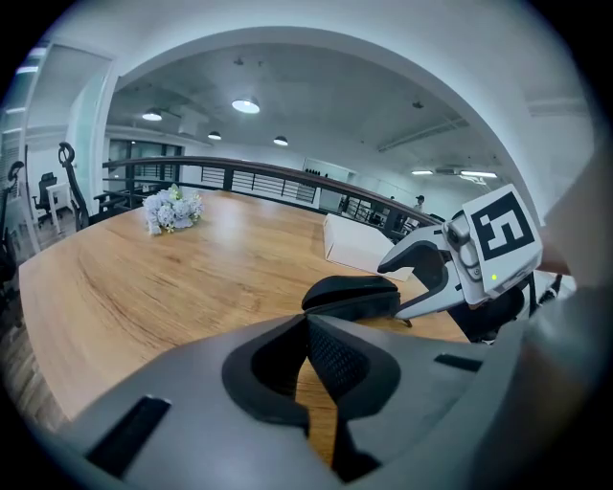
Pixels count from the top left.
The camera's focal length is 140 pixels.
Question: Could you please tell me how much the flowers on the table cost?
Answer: I'm sorry, but the photo doesn't show what the flowers cost.

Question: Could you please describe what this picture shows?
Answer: A wide-angle view from a gripper shows a wooden table with a bunch of pale flowers, a white box-like object and a second gripper bearing a black-and-white marker, in an office-like room with ceiling lights.

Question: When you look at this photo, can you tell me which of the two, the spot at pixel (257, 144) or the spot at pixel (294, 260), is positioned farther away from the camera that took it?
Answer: the spot at pixel (257, 144)

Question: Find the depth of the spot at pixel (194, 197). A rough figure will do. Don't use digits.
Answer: thirty-one centimetres

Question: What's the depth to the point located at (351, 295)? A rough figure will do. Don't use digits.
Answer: seventeen centimetres

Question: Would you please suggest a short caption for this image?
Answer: Grippers at a wooden table

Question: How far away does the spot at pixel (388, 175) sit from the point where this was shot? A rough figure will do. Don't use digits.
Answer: four hundred ninety-three centimetres

